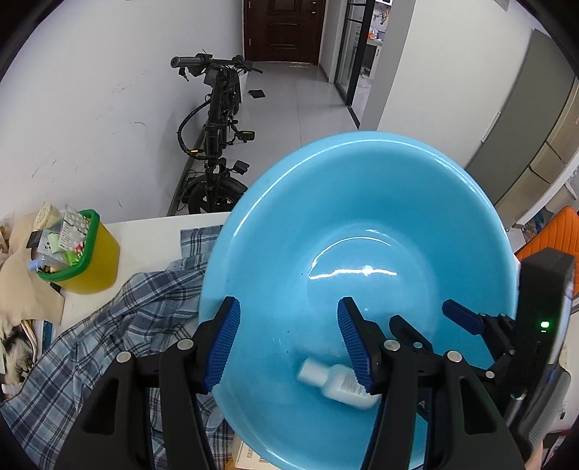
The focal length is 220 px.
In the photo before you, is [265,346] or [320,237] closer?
[265,346]

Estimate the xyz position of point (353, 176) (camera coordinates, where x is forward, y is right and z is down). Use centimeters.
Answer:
(18.1, 5.5, -5.9)

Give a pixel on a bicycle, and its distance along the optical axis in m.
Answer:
[217, 145], 0.798 m

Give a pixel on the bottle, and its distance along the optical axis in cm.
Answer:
(337, 383), 18.2 cm

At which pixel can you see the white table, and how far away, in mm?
(145, 235), 297 mm

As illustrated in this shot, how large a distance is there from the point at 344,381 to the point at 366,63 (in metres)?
2.943

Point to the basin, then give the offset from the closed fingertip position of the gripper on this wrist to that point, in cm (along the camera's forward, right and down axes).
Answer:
(362, 217), offset (10.5, 8.1, -6.4)

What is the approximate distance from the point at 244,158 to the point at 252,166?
0.112 metres

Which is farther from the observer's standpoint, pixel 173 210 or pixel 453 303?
pixel 173 210

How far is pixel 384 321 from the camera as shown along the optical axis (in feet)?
0.764

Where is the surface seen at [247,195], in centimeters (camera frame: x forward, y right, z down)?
(13.8, -2.7, -3.1)

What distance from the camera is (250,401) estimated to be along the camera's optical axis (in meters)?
0.119

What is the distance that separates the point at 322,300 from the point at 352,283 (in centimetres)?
4.1

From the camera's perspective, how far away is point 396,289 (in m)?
0.243

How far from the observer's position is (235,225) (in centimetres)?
13.2

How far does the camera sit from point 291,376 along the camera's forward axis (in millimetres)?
189

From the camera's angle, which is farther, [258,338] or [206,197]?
[206,197]

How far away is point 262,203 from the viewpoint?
5.42 inches

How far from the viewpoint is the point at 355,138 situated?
0.157 meters

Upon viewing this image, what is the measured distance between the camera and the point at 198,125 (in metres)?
1.422

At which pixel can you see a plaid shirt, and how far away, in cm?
(127, 325), 20.5 cm

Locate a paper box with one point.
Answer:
[250,456]

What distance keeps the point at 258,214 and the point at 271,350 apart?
0.401 ft
